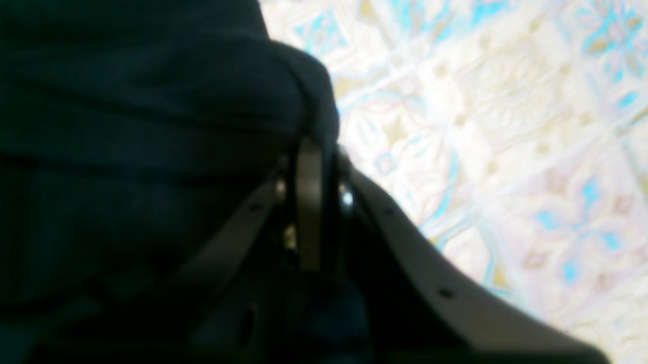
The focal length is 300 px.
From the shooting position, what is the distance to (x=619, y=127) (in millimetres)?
191

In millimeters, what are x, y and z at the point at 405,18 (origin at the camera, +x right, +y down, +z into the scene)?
(52, -104, 190)

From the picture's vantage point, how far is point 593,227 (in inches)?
7.27

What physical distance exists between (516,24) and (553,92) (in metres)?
0.050

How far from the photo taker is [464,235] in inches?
7.12

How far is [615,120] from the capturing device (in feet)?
0.627

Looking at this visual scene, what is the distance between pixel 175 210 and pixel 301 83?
0.096 meters

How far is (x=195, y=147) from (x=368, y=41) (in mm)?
123

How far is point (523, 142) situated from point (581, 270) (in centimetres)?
8.5

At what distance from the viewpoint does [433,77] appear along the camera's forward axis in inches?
7.41

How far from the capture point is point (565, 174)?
0.187 meters

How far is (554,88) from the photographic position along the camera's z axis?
19.1 centimetres

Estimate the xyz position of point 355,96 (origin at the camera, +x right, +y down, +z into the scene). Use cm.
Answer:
(1.9, -5.3, 18.5)

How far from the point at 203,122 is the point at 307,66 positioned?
0.064m

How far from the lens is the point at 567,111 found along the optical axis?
190 millimetres

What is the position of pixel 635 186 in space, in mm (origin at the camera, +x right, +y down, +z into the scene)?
(196, 3, 188)

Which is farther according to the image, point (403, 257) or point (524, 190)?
point (524, 190)

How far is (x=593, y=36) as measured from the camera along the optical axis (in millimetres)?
195

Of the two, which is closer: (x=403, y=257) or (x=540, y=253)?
(x=403, y=257)

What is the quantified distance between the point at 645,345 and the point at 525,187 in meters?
0.120

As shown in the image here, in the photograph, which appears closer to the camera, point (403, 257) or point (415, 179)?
point (403, 257)
